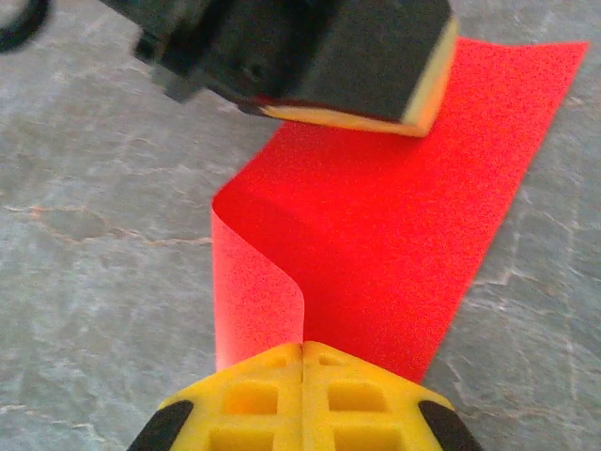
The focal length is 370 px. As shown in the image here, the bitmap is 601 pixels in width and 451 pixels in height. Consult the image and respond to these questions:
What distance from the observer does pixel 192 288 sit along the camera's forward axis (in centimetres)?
14.9

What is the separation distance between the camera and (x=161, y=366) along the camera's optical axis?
0.140 m

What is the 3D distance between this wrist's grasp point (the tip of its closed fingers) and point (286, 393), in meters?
0.027

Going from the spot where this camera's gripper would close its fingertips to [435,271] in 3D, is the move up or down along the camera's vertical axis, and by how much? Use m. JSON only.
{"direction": "up", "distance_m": 0.019}

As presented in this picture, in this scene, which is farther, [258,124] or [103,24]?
[103,24]

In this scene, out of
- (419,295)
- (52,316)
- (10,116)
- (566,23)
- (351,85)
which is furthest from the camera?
(10,116)

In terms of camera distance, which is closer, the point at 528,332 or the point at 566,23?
the point at 528,332

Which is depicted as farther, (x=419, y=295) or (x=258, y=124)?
(x=258, y=124)

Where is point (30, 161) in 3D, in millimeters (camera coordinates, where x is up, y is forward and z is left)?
(37, 220, 165)

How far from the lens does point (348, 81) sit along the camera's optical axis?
3.67 inches

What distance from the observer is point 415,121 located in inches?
4.29

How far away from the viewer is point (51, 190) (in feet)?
0.664

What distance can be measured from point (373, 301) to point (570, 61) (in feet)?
0.367

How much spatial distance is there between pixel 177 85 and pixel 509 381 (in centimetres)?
13.3

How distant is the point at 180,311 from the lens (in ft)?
0.480

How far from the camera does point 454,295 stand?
0.376 ft

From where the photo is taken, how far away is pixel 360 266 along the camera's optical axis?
4.97 inches

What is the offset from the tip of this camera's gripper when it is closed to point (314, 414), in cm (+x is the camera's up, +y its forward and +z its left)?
(0.4, -3.4, -0.1)

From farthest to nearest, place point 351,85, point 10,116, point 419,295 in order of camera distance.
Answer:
point 10,116 > point 419,295 > point 351,85

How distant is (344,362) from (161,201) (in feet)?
0.415

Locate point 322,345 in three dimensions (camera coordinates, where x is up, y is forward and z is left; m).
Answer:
(-0.029, 0.087, -0.004)

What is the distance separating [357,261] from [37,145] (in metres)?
0.216

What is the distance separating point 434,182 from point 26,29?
12.3cm

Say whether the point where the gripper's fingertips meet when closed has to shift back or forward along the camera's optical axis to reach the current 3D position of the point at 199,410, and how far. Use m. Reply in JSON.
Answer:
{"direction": "back", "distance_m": 0.032}

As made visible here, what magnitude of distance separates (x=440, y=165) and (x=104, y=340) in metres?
0.151

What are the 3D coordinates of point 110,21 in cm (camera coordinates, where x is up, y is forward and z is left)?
(13.9, 25.1, 13.4)

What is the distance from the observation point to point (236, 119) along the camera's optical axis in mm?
176
